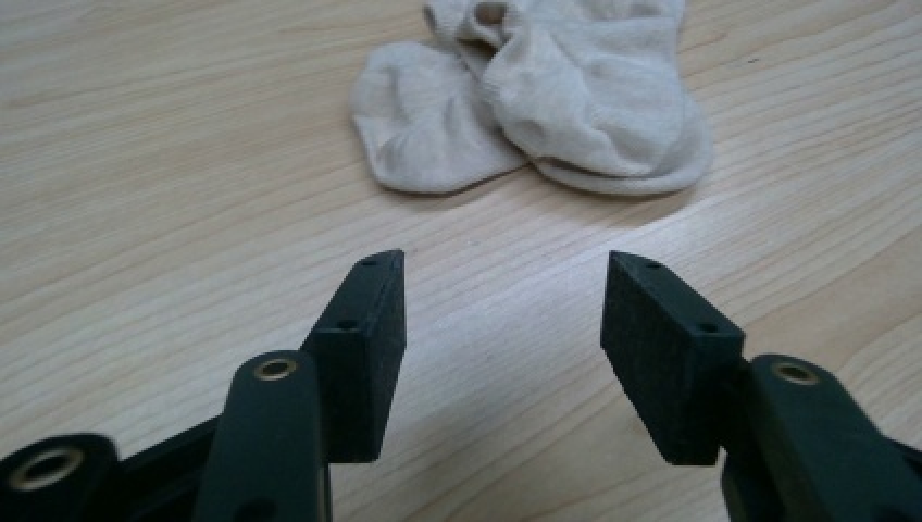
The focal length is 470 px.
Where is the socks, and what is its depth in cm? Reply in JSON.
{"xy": [544, 98], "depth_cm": 16.0}
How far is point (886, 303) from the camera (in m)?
0.148
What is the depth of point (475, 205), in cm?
17.0
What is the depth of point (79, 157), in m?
0.183
